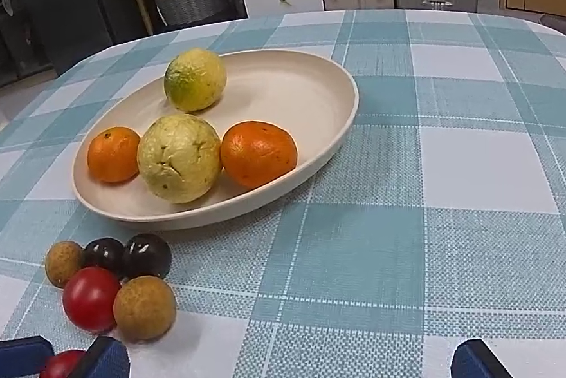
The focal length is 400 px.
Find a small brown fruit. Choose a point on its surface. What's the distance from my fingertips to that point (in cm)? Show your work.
Where the fingertips would meet: at (293, 343), depth ≈ 12.9 cm
Small brown fruit: at (144, 305), depth ≈ 15.8 cm
Forward = object depth - fingertip depth = 15.8 - 12.9 = 2.9 cm
Right of the fingertips ≈ -6.3 cm
Down from the fingertips ≈ -0.6 cm
Distance = sqrt(forward^2 + right^2 + down^2) = sqrt(2.9^2 + (-6.3)^2 + (-0.6)^2) = 7.0 cm
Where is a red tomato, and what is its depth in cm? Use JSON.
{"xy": [91, 293], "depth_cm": 16.4}
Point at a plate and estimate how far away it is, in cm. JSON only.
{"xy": [301, 93], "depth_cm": 29.1}
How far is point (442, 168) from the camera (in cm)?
22.2
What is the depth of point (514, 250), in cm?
17.4
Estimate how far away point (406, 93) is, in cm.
28.3
